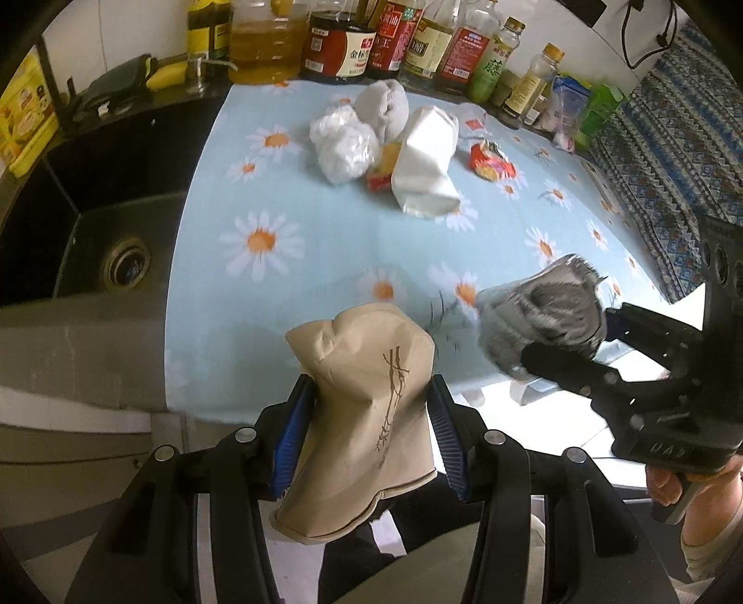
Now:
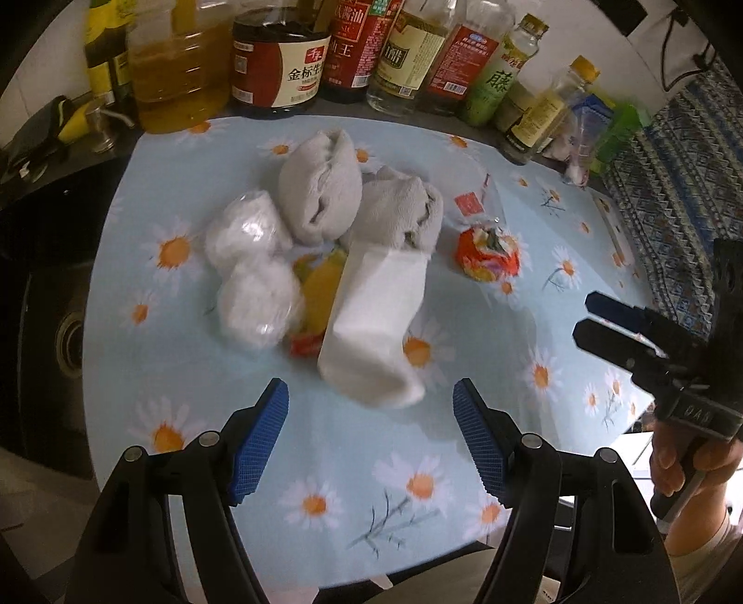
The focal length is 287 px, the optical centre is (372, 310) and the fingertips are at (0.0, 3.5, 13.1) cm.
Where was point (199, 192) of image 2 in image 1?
[291, 115]
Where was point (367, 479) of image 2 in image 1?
[424, 277]
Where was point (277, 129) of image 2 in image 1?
[339, 90]
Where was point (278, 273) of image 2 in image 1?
[368, 129]
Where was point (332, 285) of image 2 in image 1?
[395, 151]
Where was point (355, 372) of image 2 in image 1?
[418, 175]
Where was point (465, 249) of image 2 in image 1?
[475, 155]
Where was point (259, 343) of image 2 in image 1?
[353, 164]
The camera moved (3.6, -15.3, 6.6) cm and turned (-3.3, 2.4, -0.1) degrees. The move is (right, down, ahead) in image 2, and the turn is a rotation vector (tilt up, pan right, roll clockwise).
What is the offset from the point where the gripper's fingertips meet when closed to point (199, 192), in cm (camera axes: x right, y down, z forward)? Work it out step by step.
Same point in image 1: (291, 115)
Lens distortion: too large to triangulate
Estimated depth ≈ 19.5 cm
Right of the camera ≈ -14.6 cm
Down from the camera ≈ -9.9 cm
From the fingertips = (right, down, depth) - fingertips = (-14.6, -9.9, 19.5) - (0.0, 3.5, 13.1) = (-14.6, -13.4, 6.4) cm
Is that point where the fingertips would close? no
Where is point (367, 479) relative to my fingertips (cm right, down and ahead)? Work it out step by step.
Same point in image 1: (424, 277)
Lens distortion: too large to triangulate
Estimated depth ≈ 16.7 cm
Right of the camera ≈ -0.4 cm
Down from the camera ≈ 11.3 cm
From the fingertips = (right, down, depth) - fingertips = (-0.4, 11.3, 16.7) - (0.0, 3.5, 13.1) = (-0.4, 7.8, 3.6) cm
Is that point where the fingertips would close? no
